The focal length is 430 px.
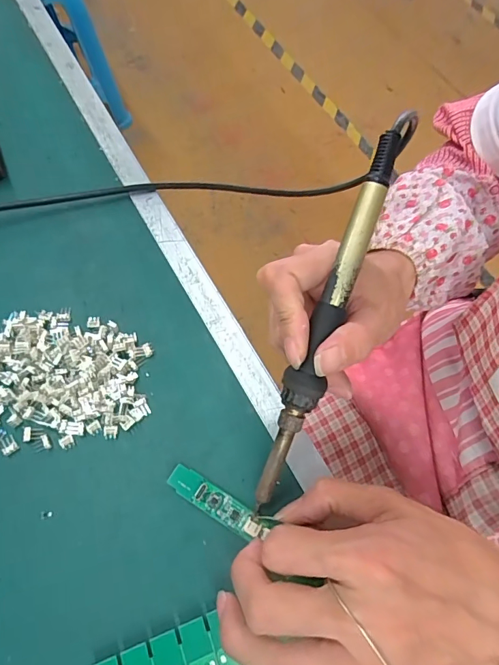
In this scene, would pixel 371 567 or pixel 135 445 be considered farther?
pixel 135 445

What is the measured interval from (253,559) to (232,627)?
1.09 inches

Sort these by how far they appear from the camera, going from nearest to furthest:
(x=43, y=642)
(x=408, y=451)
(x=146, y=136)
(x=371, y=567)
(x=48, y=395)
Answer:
1. (x=371, y=567)
2. (x=43, y=642)
3. (x=48, y=395)
4. (x=408, y=451)
5. (x=146, y=136)

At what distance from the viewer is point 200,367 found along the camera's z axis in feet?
0.877

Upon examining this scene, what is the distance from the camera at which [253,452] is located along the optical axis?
0.817 ft

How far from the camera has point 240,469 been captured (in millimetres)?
245

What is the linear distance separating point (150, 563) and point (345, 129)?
1591 millimetres

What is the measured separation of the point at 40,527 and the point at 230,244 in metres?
1.120

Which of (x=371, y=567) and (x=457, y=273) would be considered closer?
(x=371, y=567)

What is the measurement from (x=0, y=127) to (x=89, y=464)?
28.8 centimetres

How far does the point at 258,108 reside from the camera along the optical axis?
153.7 cm

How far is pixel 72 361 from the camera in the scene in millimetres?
259

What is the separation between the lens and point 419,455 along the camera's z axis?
37.6 centimetres

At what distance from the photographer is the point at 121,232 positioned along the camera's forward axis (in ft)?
1.010

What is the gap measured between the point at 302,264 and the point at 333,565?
133 millimetres

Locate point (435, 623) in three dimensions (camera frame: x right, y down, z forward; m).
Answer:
(0.074, 0.115, 0.171)

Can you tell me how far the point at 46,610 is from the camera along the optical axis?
0.214m

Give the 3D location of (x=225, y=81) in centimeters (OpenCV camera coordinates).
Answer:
(-8.6, -91.7, 157.5)

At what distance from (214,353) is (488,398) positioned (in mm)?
189

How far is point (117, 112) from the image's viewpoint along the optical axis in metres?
1.421

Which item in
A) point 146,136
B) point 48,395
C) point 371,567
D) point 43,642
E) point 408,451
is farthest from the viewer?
point 146,136

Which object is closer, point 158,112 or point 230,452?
point 230,452

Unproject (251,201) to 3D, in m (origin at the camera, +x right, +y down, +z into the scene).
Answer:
(0.005, -0.417, 1.371)
